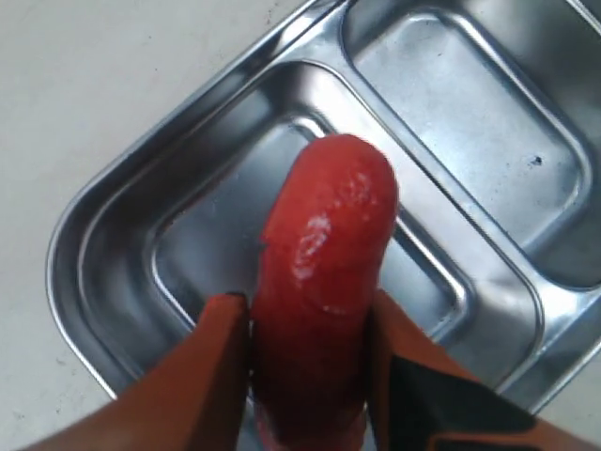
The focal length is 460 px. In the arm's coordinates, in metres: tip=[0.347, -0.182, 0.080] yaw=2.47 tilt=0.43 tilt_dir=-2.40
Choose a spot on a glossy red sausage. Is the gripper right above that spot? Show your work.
Glossy red sausage: pixel (324, 272)
Where the gripper would land: (305, 327)
Gap right in the picture ≈ 0.001 m
Gap up in the picture ≈ 0.016 m
Picture right, in the arm's axes = (cos(yaw), sin(yaw)) = (cos(2.47), sin(2.47)) = (-0.783, 0.622)
Picture up, in the arm's axes = (-sin(yaw), cos(yaw)) = (-0.622, -0.783)
Move = gap right * picture right + gap up * picture up = 0.001 * (-0.783, 0.622) + 0.016 * (-0.622, -0.783) = (-0.011, -0.012) m
Target = tip + move = (0.347, -0.182) + (-0.011, -0.012) = (0.336, -0.194) m
Length of the move = sqrt((-0.011)^2 + (-0.012)^2) = 0.016 m
Lined up (within 0.02 m)? 0.016 < 0.02, so yes
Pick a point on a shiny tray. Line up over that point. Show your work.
Shiny tray: pixel (102, 282)
Where the gripper would land: (305, 327)
Gap right in the picture ≈ -0.067 m
Gap up in the picture ≈ 0.008 m
Picture right, in the arm's axes = (cos(yaw), sin(yaw)) = (cos(2.47), sin(2.47)) = (-0.783, 0.622)
Picture up, in the arm's axes = (-sin(yaw), cos(yaw)) = (-0.622, -0.783)
Move = gap right * picture right + gap up * picture up = -0.067 * (-0.783, 0.622) + 0.008 * (-0.622, -0.783) = (0.047, -0.048) m
Target = tip + move = (0.347, -0.182) + (0.047, -0.048) = (0.394, -0.230) m
Length of the move = sqrt(0.047^2 + (-0.048)^2) = 0.067 m
Lined up already (within 0.02 m)? 0.067 >= 0.02, so no
